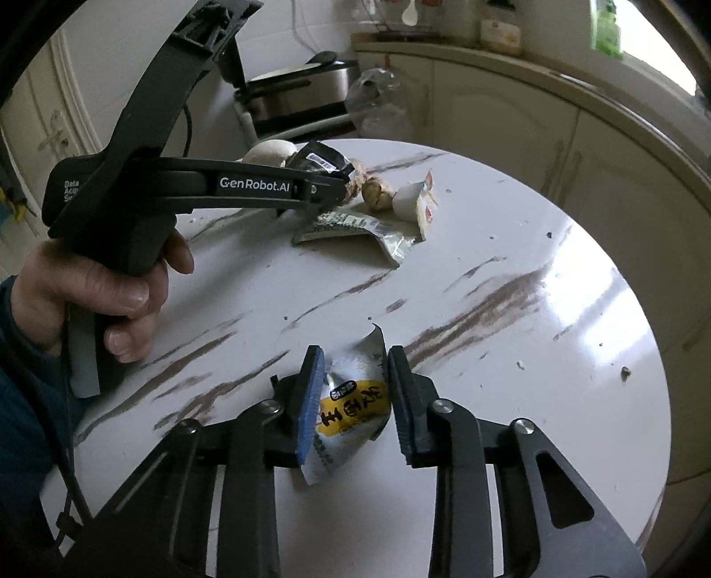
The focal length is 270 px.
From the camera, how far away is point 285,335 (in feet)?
0.493

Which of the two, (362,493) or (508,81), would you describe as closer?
(362,493)

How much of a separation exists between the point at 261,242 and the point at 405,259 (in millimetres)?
108

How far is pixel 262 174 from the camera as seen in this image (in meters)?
0.107

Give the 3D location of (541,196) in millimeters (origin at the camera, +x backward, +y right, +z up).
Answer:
(-205, 180, 87)

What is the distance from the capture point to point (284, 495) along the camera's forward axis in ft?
0.323

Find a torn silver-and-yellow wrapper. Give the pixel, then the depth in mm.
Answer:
(350,405), 113 mm

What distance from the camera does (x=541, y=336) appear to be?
0.130 meters

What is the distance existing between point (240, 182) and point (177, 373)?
123 millimetres

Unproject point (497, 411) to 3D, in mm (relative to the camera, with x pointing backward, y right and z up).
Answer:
(-111, 72, -61)

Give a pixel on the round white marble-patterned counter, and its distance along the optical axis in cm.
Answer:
(510, 248), 17.1 cm

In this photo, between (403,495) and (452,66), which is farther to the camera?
(452,66)

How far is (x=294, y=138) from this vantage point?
703mm

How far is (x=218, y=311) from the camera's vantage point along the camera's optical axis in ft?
0.545

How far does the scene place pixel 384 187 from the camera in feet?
0.625

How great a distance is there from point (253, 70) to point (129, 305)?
3.457 ft

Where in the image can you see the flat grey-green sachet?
[355, 224]

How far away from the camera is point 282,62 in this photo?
74.7 centimetres

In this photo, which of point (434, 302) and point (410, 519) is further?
point (434, 302)

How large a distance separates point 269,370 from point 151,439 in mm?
94
